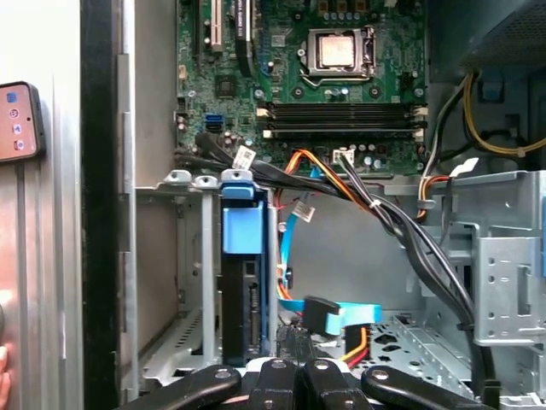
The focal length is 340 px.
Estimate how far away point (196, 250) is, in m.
0.349
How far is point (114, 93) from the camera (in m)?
0.177
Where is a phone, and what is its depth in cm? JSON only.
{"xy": [21, 124], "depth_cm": 34.0}
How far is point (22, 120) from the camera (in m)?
0.340
